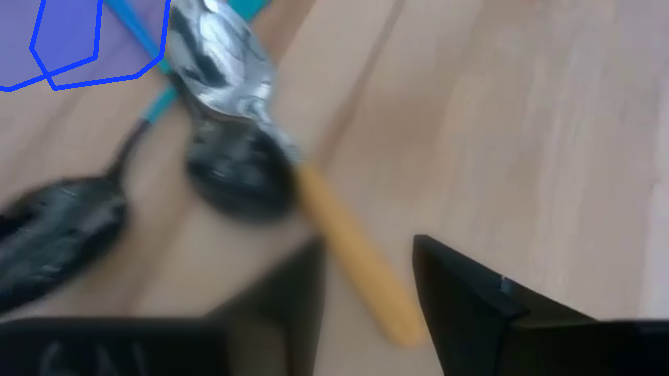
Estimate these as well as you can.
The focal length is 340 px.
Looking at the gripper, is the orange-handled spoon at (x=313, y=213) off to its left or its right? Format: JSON {"estimate": "left"}
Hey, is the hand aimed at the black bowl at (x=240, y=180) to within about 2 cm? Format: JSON {"estimate": false}
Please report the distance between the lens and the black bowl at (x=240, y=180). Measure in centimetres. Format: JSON {"estimate_cm": 13.7}
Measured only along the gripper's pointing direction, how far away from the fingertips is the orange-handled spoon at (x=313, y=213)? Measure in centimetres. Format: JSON {"estimate_cm": 4.6}
